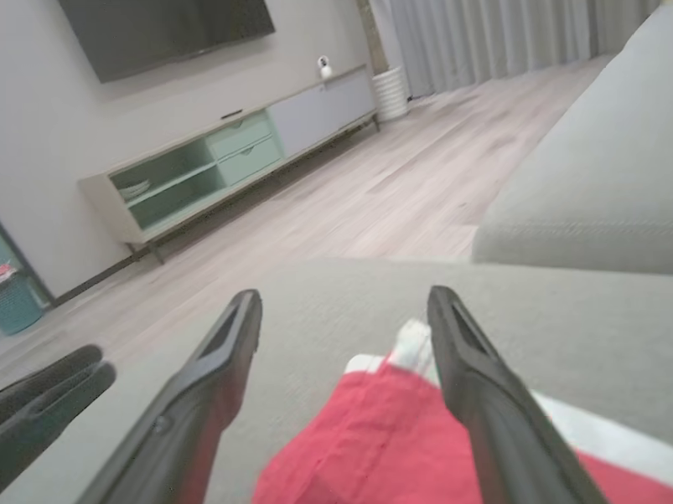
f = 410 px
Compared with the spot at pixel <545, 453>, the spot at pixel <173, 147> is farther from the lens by 2.08 m.
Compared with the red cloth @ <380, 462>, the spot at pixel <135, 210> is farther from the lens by 1.92 m.
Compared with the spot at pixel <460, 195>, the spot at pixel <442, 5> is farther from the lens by 2.01 m.
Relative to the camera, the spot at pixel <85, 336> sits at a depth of 1.60 m.
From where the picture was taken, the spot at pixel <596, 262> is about 0.44 m away.
